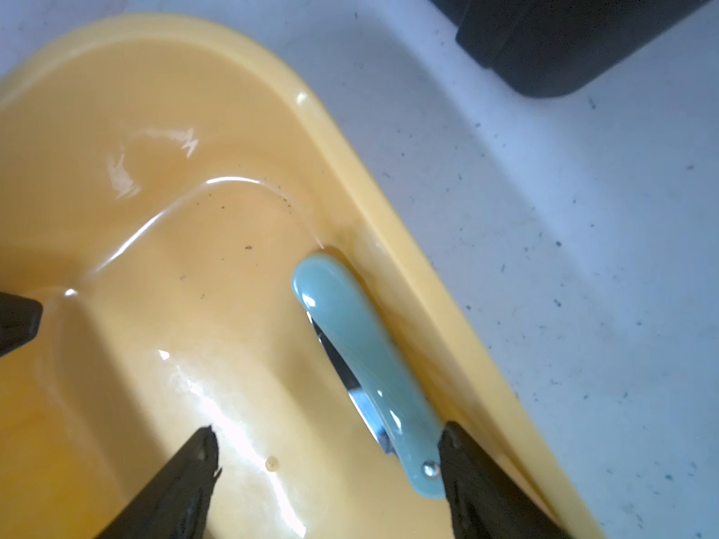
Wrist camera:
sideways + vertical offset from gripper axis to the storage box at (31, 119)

Left 7 centimeters, up 8 centimeters.

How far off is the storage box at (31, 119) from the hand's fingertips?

Roughly 11 centimeters.

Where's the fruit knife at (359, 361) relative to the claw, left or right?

Right.

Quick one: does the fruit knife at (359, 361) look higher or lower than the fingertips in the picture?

Higher.

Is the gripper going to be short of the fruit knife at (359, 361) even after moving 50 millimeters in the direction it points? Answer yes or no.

No.

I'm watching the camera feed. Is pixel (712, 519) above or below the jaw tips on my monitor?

Below.

